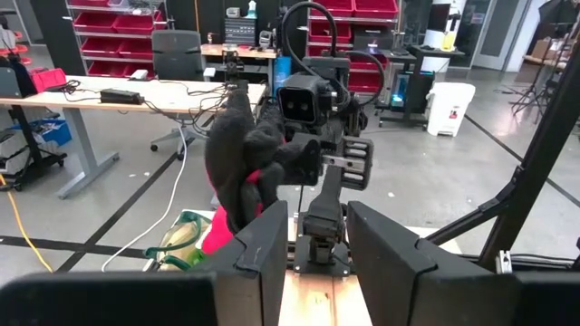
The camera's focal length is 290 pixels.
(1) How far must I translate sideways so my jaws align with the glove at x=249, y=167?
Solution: 4.6 centimetres to the left
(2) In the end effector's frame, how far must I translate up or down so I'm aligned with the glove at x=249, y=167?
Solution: 3.0 centimetres down
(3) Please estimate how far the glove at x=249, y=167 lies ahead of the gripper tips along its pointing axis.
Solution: 13.2 centimetres
